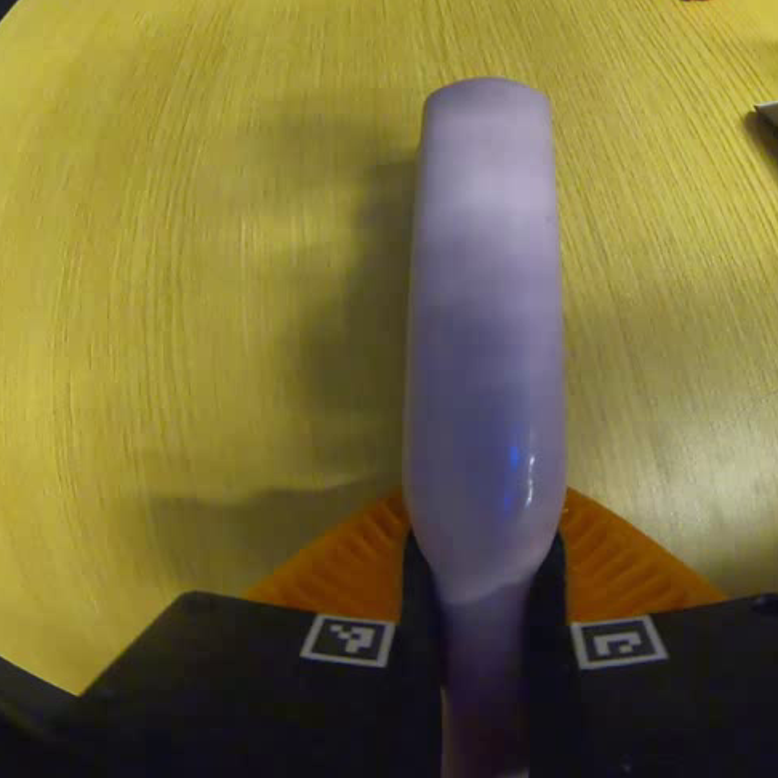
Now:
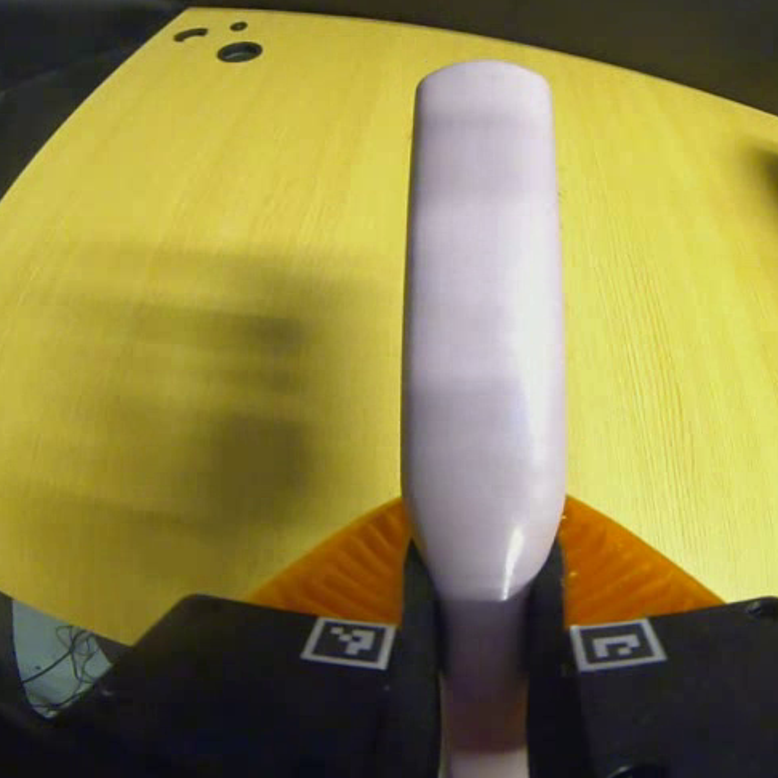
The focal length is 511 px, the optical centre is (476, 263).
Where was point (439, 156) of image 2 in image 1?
moved
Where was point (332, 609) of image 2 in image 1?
on the gripper
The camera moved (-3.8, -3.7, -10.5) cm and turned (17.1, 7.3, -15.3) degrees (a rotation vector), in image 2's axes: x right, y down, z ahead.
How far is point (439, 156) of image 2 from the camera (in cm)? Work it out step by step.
Same point in image 1: it moved, so can't triangulate
Depth ≈ 12.6 cm
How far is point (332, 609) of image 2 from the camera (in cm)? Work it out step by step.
Same point in image 1: it moves with the camera, so can't triangulate
Depth ≈ 7.8 cm
